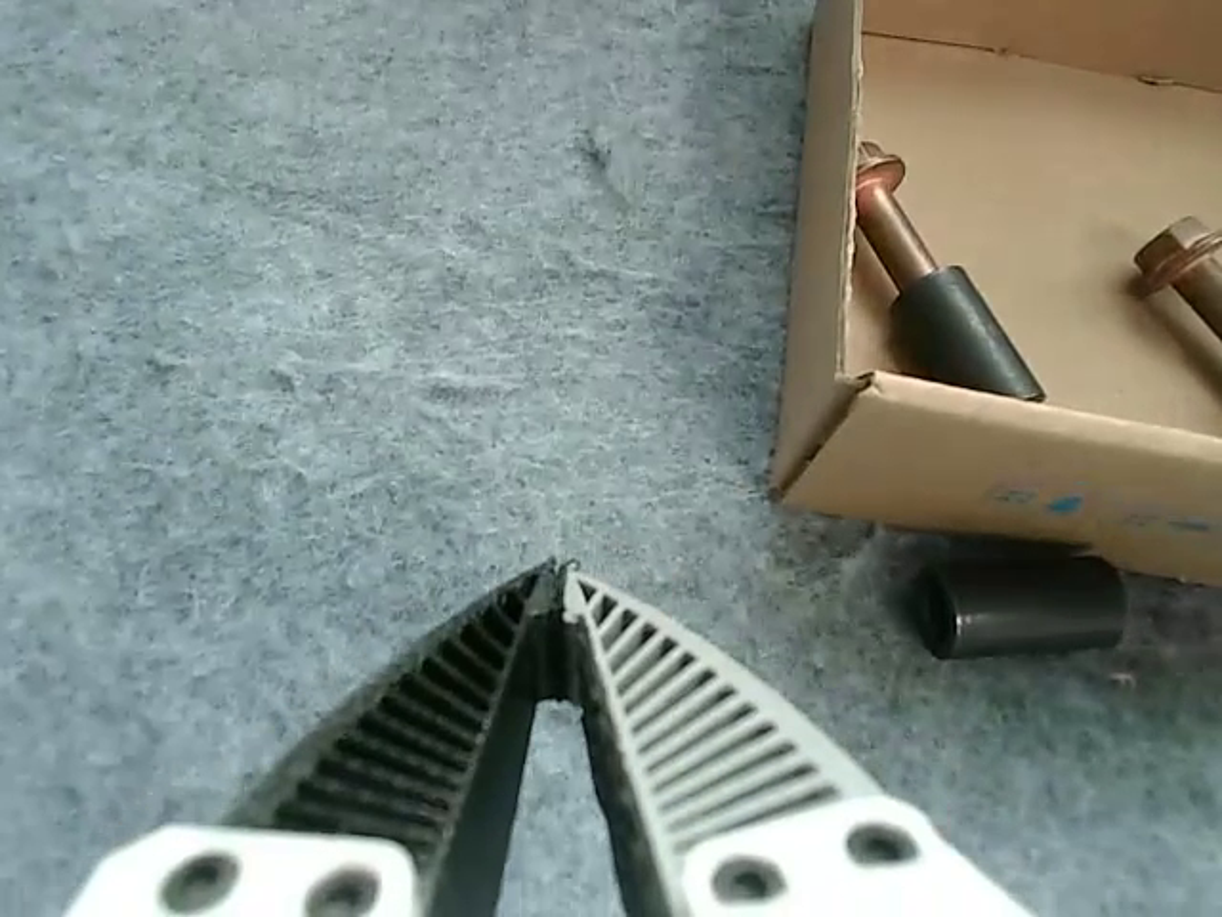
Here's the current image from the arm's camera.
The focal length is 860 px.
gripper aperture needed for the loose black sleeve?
About 1.9 centimeters.
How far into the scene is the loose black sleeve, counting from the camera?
About 16.1 centimeters.
